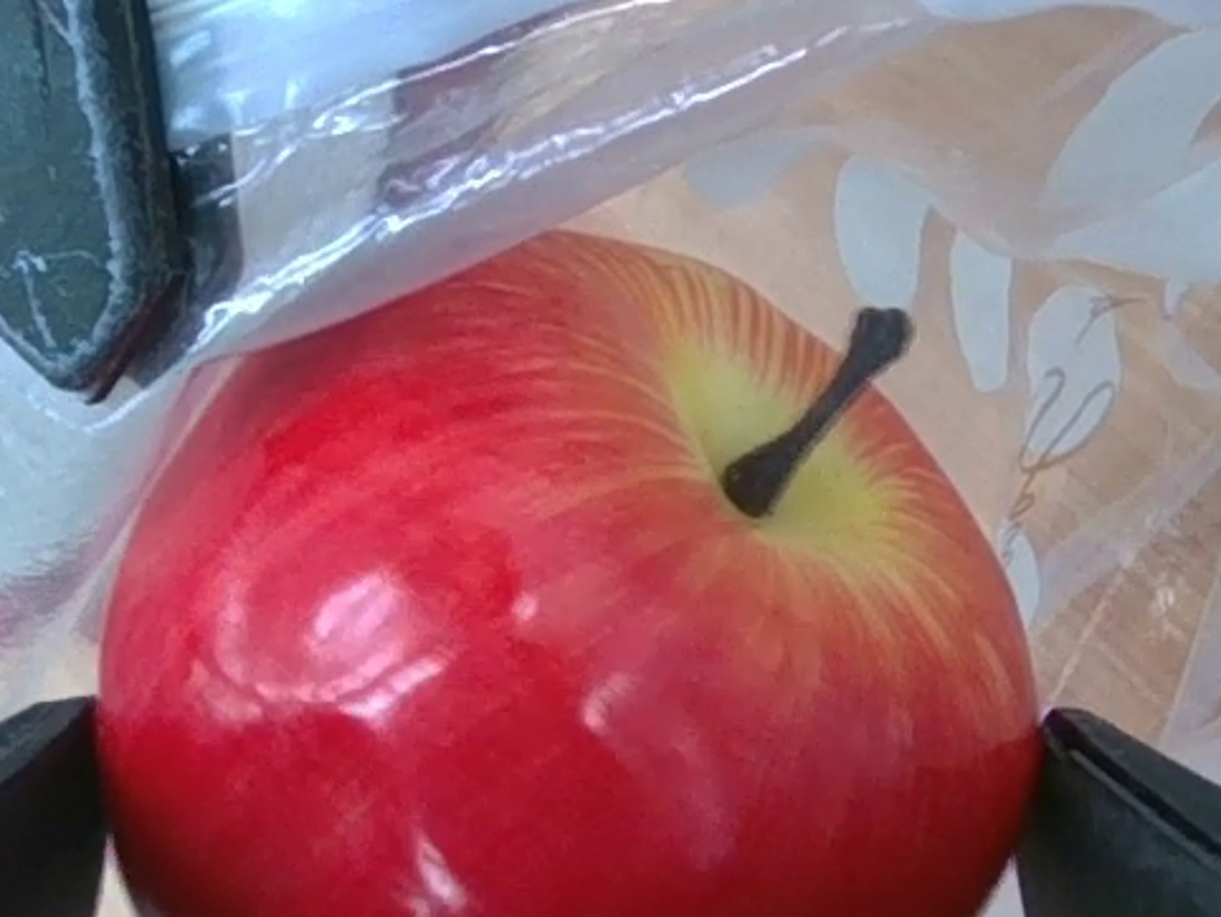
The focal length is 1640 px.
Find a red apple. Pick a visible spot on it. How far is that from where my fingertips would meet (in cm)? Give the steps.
Where the fingertips would meet: at (546, 743), depth ≈ 14.9 cm
Red apple: at (553, 692), depth ≈ 11.5 cm
Ahead = object depth - fingertip depth = 11.5 - 14.9 = -3.4 cm
Right of the fingertips ≈ 0.1 cm
Down from the fingertips ≈ -0.7 cm
Straight-line distance = √(ahead² + right² + down²) = √((-3.4)² + 0.1² + (-0.7)²) = 3.5 cm
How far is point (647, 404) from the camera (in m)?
0.127
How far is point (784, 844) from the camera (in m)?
0.118
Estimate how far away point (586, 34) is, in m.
0.118
